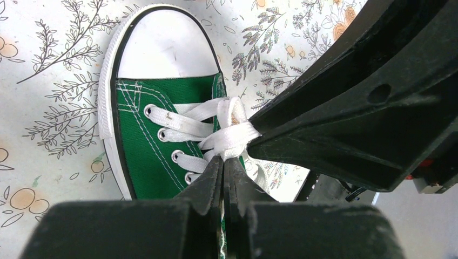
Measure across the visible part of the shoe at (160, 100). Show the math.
Actual size ≈ 9.3 cm
Opposite edges: (100, 132), (220, 69)
Size in the image = sqrt((220 - 100)^2 + (132 - 69)^2) = 136 px
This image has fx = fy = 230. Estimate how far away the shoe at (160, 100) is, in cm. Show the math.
Distance from the camera = focal length * actual size / size in the image = 230 * 9.3 / 136 = 15.7 cm
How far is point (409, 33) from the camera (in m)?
0.10
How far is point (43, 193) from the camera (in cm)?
14.6
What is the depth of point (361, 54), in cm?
10.7
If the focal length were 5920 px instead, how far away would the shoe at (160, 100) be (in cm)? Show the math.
Distance from the camera = focal length * actual size / size in the image = 5920 * 9.3 / 136 = 404.8 cm
